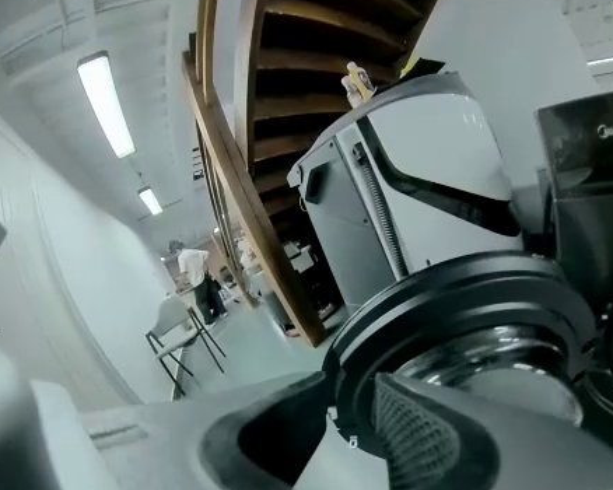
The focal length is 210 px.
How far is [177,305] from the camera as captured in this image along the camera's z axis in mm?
1899

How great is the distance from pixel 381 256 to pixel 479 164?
1.205 feet

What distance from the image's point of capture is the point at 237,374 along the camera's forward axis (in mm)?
1597

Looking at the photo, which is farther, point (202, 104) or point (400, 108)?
point (202, 104)

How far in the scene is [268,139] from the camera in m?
1.355

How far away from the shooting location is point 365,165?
1.798 feet

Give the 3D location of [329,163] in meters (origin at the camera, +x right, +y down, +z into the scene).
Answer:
(0.063, -0.249, 0.629)

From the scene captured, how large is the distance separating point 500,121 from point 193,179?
4.916 metres

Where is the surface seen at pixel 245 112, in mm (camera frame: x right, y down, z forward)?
(-345, -705, 1078)

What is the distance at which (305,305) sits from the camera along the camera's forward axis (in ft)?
4.623

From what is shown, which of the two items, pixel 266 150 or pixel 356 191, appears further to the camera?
pixel 266 150

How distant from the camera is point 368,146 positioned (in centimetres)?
52.4

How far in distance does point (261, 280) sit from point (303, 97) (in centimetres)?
129.5

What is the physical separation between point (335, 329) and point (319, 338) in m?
0.138

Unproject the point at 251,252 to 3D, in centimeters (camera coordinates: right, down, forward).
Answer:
(-42.9, 5.5, 166.4)

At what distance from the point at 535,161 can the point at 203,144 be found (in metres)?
2.453

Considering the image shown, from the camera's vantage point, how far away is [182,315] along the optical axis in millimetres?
1847

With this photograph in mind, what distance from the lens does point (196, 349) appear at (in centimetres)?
261.0

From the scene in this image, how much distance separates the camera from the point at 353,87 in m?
0.710

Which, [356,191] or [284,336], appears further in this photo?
[284,336]

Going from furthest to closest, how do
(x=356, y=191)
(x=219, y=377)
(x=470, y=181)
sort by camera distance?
(x=219, y=377) → (x=356, y=191) → (x=470, y=181)

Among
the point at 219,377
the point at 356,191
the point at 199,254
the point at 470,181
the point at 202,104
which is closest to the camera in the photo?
the point at 470,181

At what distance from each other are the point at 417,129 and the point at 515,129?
1.133m
